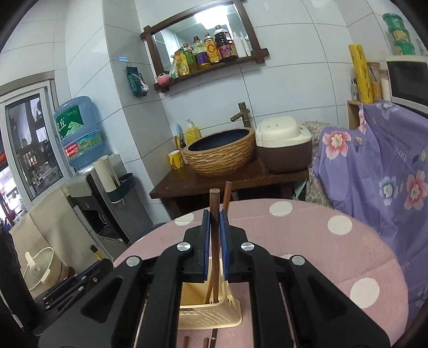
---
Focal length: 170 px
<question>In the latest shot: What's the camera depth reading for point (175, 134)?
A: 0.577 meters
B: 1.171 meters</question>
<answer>B</answer>
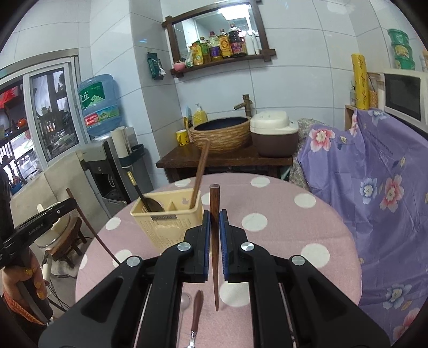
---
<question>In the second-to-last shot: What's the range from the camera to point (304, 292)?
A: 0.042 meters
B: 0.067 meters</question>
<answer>A</answer>
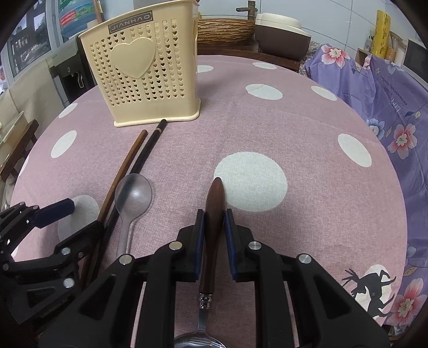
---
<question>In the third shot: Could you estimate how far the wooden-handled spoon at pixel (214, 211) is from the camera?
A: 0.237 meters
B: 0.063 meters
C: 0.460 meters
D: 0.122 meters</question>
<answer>D</answer>
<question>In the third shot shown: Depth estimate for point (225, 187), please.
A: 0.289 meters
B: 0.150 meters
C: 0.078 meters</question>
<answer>B</answer>
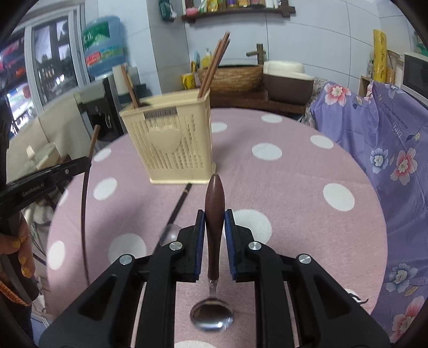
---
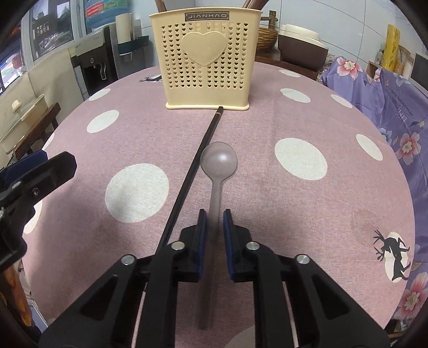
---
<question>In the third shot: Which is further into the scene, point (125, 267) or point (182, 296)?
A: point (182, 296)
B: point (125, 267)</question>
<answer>A</answer>
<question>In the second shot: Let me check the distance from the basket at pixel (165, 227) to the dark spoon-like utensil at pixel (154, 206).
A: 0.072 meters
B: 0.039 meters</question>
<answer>A</answer>
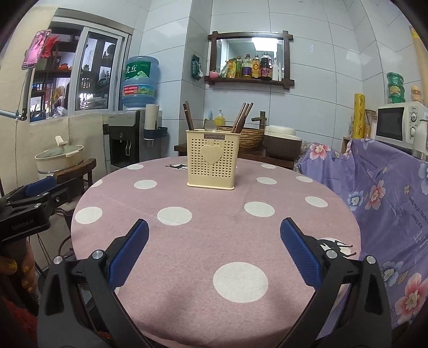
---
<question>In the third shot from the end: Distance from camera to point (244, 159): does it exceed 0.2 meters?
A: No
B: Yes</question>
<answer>B</answer>
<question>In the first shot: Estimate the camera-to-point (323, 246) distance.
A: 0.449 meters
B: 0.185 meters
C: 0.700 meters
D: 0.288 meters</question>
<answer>D</answer>
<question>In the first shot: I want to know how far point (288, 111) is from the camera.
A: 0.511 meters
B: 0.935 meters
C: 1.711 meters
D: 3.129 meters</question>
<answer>B</answer>
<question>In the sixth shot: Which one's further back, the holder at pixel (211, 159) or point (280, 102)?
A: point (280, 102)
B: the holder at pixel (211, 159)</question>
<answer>A</answer>
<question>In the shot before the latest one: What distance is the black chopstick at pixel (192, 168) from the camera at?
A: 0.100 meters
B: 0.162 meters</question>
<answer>B</answer>
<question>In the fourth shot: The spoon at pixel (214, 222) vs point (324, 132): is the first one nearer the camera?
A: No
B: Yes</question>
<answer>B</answer>
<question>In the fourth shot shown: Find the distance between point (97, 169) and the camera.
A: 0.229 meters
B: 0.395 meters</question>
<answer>B</answer>
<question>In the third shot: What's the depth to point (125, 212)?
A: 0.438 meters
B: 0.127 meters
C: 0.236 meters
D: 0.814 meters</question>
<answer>B</answer>
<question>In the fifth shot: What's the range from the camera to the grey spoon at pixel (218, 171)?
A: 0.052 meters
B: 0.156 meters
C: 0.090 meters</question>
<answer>B</answer>
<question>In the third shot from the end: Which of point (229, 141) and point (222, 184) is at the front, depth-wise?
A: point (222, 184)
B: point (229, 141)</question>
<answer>A</answer>
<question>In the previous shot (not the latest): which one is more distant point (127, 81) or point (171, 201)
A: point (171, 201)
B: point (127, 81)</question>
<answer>B</answer>
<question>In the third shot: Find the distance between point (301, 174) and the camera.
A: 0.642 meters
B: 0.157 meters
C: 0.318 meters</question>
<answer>B</answer>
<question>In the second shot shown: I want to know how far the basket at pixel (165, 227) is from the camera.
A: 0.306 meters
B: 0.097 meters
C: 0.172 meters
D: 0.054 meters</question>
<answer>A</answer>
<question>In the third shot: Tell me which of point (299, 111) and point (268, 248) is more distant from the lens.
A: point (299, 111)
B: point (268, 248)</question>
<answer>A</answer>
